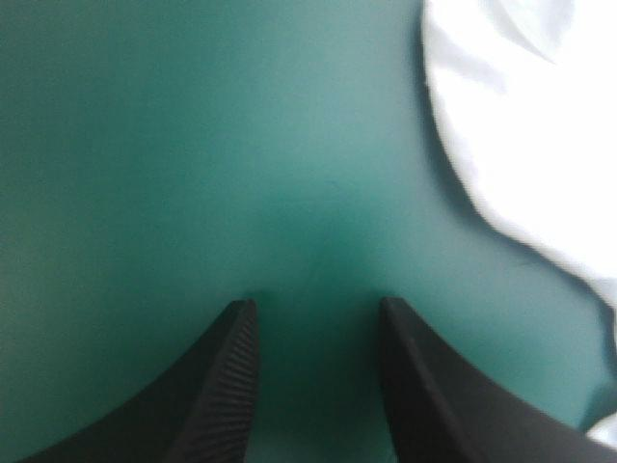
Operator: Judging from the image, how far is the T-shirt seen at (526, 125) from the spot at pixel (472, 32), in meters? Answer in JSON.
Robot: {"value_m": 0.026}
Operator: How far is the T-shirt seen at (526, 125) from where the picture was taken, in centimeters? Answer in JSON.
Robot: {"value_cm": 11.7}
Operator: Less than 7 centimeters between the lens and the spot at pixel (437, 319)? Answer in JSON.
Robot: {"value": false}
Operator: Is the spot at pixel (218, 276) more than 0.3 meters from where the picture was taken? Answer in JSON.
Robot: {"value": false}
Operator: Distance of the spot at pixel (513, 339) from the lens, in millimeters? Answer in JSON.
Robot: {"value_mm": 119}
